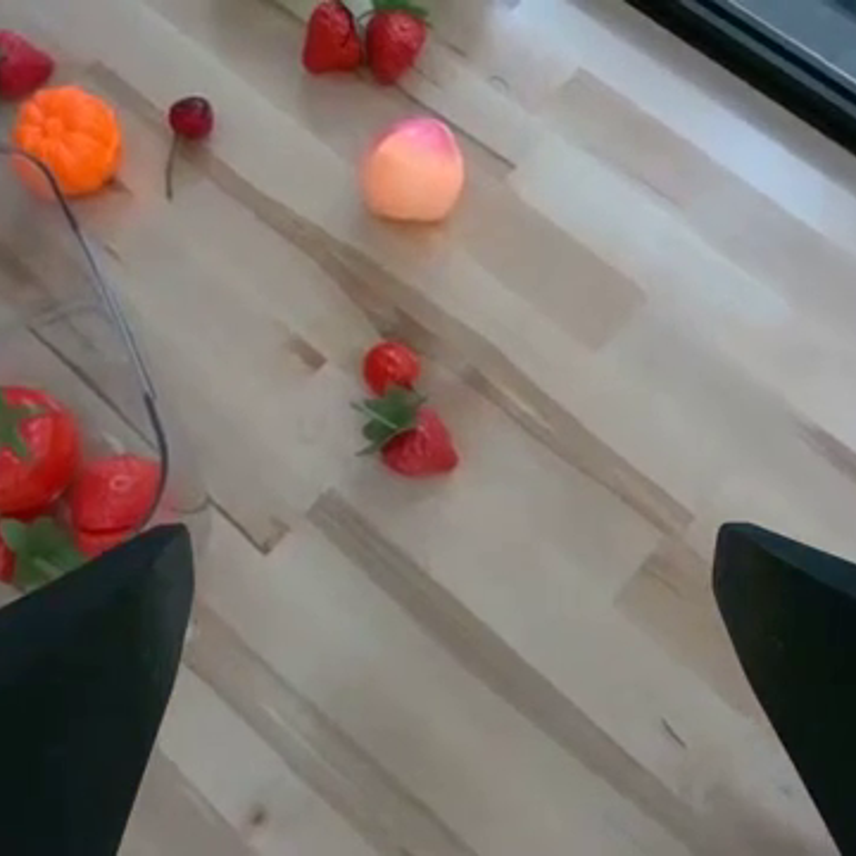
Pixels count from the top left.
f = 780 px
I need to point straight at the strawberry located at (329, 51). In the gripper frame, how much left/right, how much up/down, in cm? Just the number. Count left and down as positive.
(5.0, -9.8)

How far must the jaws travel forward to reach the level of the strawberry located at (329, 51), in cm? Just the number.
35.8

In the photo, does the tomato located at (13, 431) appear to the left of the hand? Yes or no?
yes

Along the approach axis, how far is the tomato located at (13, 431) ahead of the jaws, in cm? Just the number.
19.9

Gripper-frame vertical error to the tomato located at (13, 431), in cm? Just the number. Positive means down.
5.8

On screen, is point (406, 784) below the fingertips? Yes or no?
yes

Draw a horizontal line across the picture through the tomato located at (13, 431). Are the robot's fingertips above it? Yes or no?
no

